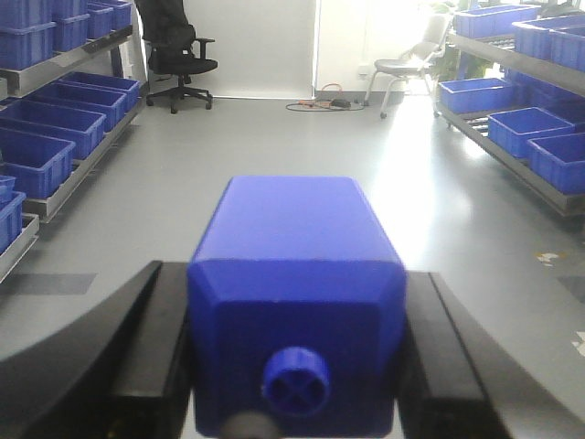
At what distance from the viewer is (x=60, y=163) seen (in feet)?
6.841

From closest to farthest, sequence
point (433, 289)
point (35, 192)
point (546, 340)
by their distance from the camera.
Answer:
point (433, 289) < point (546, 340) < point (35, 192)

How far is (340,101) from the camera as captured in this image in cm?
426.7

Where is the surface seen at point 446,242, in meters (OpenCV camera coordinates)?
(0.766, 0.205, 2.106)

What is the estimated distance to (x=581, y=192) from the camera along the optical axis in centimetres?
208.3

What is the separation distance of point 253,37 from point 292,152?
1633 mm

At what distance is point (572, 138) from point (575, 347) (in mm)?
1218

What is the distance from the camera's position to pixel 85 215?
226.6 centimetres

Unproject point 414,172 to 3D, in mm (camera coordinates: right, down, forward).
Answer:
(834, -166, 2842)

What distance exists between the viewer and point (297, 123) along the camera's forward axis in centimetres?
372.5

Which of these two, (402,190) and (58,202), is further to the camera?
(402,190)

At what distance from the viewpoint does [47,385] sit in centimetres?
6.4

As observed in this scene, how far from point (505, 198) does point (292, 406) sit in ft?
8.967

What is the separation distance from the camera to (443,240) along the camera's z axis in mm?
2123

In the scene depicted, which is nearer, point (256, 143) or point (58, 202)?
point (58, 202)

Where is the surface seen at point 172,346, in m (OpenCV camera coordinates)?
(-0.020, 0.027, 0.083)

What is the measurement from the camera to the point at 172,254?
1.962 metres

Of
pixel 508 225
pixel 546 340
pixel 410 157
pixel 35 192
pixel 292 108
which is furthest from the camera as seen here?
pixel 292 108

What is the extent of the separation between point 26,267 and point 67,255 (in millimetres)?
155

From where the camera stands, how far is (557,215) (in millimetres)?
2340

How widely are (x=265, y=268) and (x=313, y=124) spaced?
12.068ft

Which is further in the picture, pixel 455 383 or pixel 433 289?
pixel 433 289

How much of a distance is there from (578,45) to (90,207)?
7.990 ft
